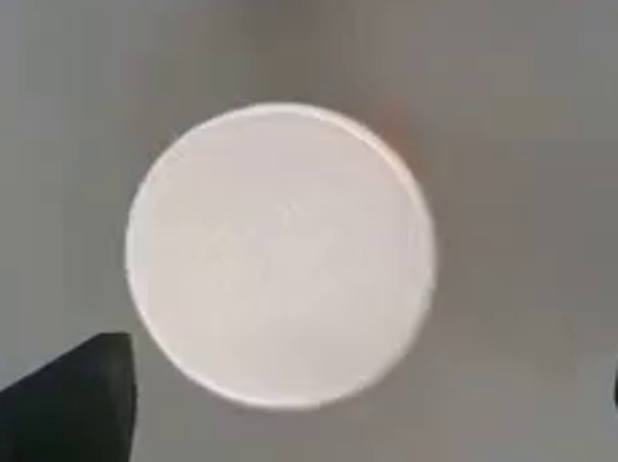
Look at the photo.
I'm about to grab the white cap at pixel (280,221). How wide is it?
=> 4.5 centimetres
